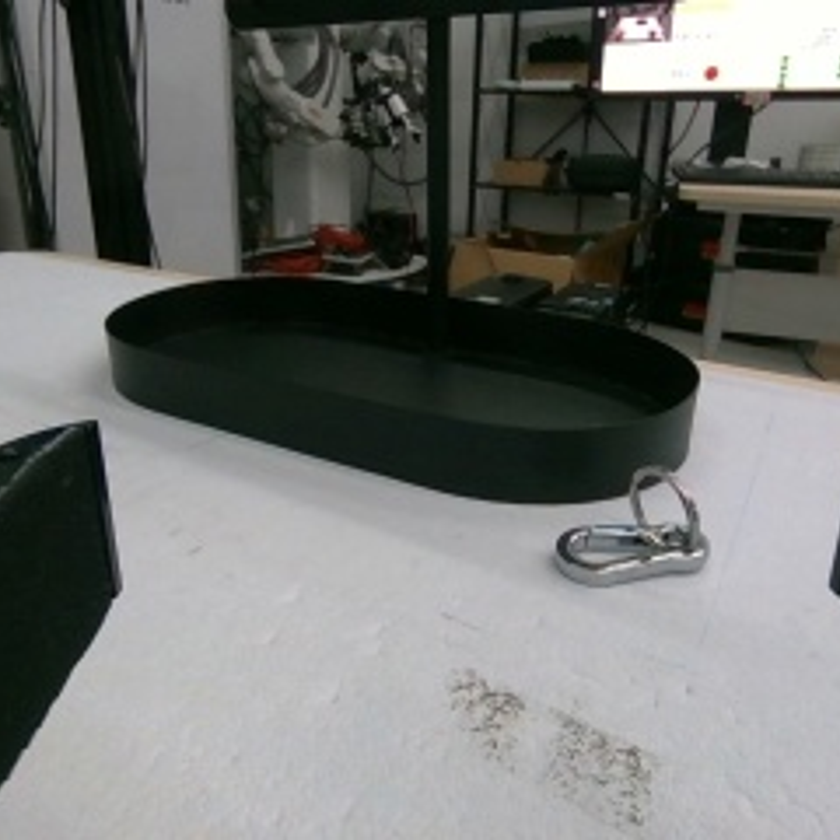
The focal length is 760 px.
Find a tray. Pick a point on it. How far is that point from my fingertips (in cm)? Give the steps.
Where the fingertips would meet: pixel (450, 478), depth: about 11.2 cm
Tray: pixel (404, 383), depth: about 38.3 cm
Forward = object depth - fingertip depth = 38.3 - 11.2 = 27.1 cm
Right of the fingertips: about -0.1 cm
Down from the fingertips: about -2.8 cm
Straight-line distance = sqrt(forward^2 + right^2 + down^2) = sqrt(27.1^2 + (-0.1)^2 + (-2.8)^2) = 27.2 cm
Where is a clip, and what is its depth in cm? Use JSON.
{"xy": [628, 537], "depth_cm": 24.2}
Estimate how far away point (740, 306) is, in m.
1.69
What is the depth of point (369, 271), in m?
3.02
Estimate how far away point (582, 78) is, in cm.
292.3
